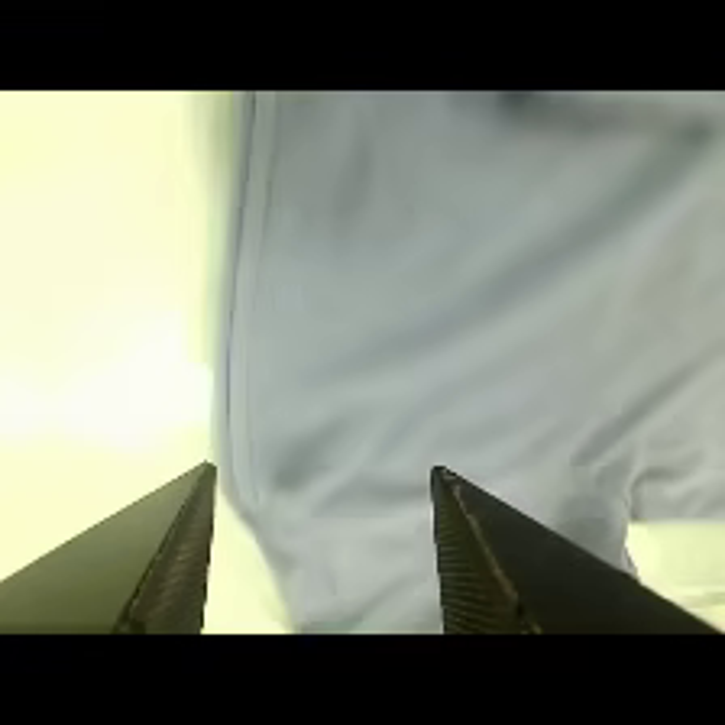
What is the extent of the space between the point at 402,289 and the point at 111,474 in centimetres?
10.7

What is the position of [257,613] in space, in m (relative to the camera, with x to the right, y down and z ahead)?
(-0.032, 0.096, 0.313)

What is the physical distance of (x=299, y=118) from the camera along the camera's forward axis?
198 millimetres

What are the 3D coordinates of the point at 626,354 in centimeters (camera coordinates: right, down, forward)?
(11.8, -0.9, 31.9)

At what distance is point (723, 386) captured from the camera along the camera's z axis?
1.207ft

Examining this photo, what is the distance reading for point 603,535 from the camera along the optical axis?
0.399m

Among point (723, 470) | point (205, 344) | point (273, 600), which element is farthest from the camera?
point (723, 470)

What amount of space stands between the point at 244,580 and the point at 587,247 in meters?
0.176

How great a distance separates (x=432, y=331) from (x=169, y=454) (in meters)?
0.095

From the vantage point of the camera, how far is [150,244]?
0.199 m

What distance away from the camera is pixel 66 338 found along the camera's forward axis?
0.204 m

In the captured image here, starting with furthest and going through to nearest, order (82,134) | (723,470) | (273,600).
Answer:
(723,470), (273,600), (82,134)

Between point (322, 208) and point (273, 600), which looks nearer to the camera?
point (322, 208)

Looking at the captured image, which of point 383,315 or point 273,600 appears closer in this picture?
point 383,315

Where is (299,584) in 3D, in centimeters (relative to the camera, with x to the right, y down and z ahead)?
(-1.6, 8.4, 31.3)

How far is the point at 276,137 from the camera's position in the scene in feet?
0.652

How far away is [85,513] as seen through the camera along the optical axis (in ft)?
0.797

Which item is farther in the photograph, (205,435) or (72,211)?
(205,435)

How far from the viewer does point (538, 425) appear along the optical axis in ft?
1.053

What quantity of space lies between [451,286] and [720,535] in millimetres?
323

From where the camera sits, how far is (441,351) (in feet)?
0.882

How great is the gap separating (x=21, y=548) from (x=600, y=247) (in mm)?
217

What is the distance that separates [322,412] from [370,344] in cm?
2.9
